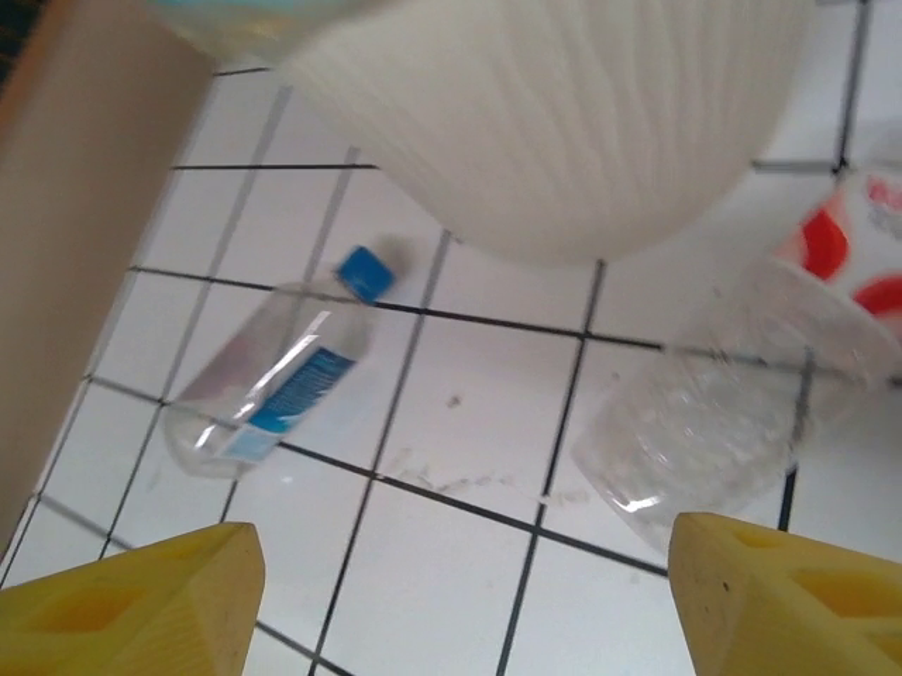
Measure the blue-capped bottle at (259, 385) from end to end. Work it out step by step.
Actual span ~ 18.2 cm
Opposite edges: (183, 468), (390, 246)
Span in pixels = sqrt((390 - 183)**2 + (468 - 246)**2) = 304 px
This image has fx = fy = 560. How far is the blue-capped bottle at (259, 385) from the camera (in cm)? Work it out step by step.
Depth = focal length * actual span / span in pixels = 560 * 18.2 / 304 = 33.5 cm
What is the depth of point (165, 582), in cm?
7.0
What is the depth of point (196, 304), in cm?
43.1
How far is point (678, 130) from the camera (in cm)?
20.3
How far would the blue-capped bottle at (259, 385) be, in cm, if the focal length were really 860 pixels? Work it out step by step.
Depth = focal length * actual span / span in pixels = 860 * 18.2 / 304 = 51.5 cm
